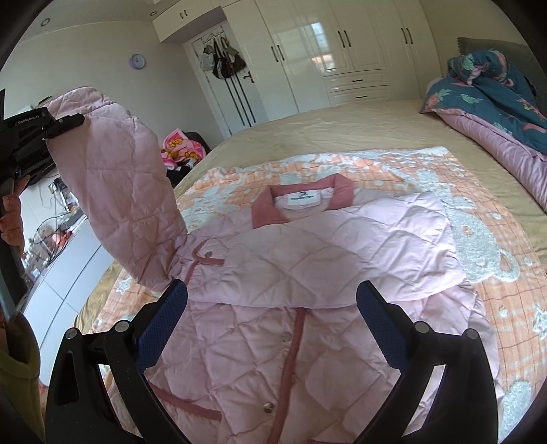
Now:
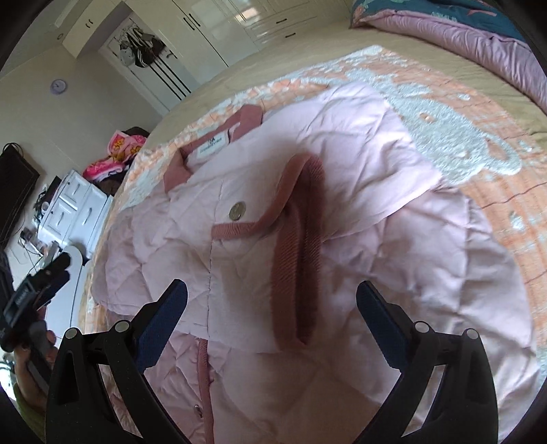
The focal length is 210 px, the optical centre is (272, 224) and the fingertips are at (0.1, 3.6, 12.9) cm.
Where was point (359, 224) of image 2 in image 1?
[416, 296]
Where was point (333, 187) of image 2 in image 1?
[406, 272]
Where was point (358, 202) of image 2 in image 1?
[419, 283]
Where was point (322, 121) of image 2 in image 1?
[407, 224]
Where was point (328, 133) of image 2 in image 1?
[409, 234]
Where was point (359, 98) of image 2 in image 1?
[432, 212]
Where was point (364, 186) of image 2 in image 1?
[424, 275]
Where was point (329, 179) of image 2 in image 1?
[405, 266]
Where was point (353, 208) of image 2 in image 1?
[415, 286]
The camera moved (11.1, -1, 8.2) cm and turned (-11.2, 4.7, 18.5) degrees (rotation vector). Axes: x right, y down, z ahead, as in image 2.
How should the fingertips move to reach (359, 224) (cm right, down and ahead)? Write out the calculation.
Same point in image 1: (416, 296)
Lens distortion: too large to triangulate
Depth by eye ~ 14.2 cm
Right of the camera ~ 6.3 cm
Down from the camera ~ 0.0 cm
From the fingertips = (right, down, depth) - fingertips = (6.3, 0.0, 14.2) - (0.1, 3.6, 12.9) = (6.2, -3.6, 1.3) cm
Is that point where the fingertips would close? no
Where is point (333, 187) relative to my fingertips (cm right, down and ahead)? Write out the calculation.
Same point in image 1: (406, 272)
Lens distortion: too large to triangulate
Depth by eye ~ 15.6 cm
Right of the camera ~ 4.7 cm
Down from the camera ~ -2.8 cm
From the fingertips = (right, down, depth) - fingertips = (4.7, -2.8, 15.6) - (0.1, 3.6, 12.9) = (4.6, -6.4, 2.7) cm
Is that point where the fingertips would close? no
